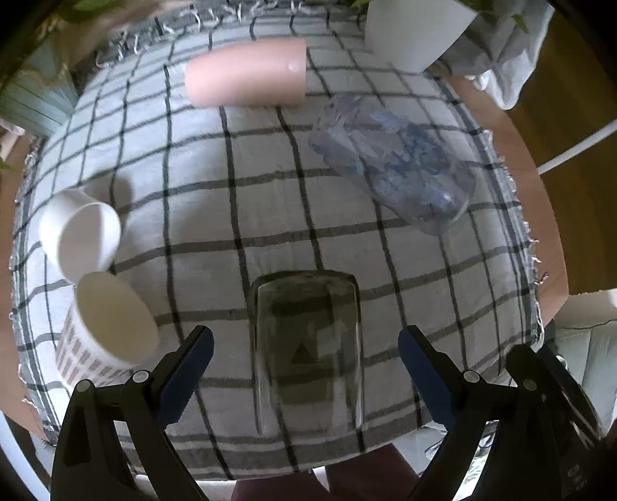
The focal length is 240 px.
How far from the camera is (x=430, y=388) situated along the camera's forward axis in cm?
7.2

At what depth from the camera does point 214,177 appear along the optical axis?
0.586ft

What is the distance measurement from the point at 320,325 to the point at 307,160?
136 mm

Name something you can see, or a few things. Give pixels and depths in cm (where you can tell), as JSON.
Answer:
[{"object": "clear glass cup", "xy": [306, 351]}, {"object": "pink cup", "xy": [246, 73], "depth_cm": 14.5}, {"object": "checked tablecloth", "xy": [216, 215], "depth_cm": 17.4}, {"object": "plain white paper cup", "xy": [83, 233]}, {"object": "white plant pot", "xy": [417, 30]}]

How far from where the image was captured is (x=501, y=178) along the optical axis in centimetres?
22.2

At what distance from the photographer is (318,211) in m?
0.18

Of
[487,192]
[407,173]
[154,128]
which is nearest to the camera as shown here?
[407,173]

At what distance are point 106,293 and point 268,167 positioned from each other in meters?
0.16

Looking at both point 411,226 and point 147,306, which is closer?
point 147,306

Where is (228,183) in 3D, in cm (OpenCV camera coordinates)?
(-6.3, -6.4, 17.9)

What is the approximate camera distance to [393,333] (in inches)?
6.92

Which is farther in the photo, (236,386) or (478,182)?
(478,182)

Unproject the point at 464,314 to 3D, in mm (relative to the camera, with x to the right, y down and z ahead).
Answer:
(152, 51, 187)

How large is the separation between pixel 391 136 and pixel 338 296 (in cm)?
12.0

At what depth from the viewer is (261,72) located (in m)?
0.14

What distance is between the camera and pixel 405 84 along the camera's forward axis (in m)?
0.23

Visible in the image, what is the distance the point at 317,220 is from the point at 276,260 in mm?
45

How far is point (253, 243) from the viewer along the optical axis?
0.572ft
